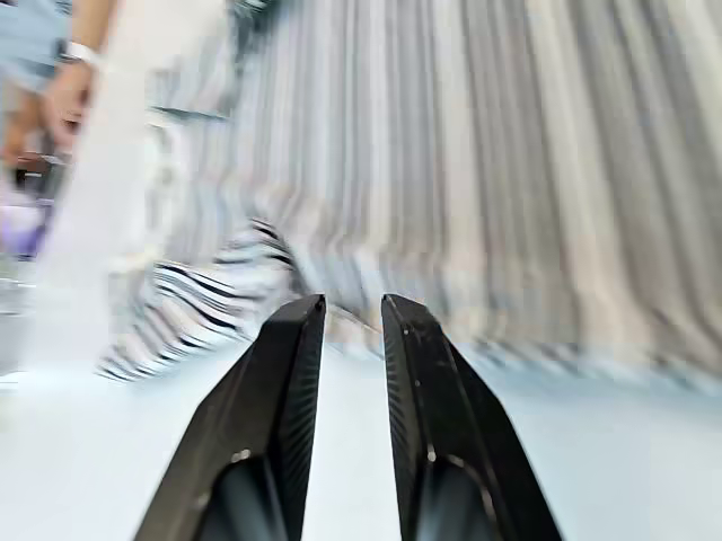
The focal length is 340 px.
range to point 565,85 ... 11.7 centimetres
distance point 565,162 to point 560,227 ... 2.2 centimetres
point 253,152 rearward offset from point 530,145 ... 10.3 centimetres
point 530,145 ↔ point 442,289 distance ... 5.8 centimetres
